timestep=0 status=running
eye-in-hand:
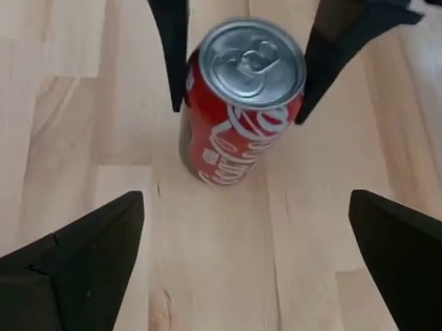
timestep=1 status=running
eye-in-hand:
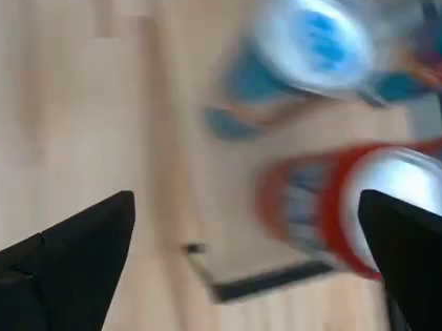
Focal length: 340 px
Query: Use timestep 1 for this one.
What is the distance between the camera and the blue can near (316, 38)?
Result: 13.2 centimeters or so.
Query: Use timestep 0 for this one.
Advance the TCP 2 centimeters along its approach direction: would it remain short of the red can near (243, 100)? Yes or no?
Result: Yes
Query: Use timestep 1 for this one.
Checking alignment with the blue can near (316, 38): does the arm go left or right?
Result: That's right.
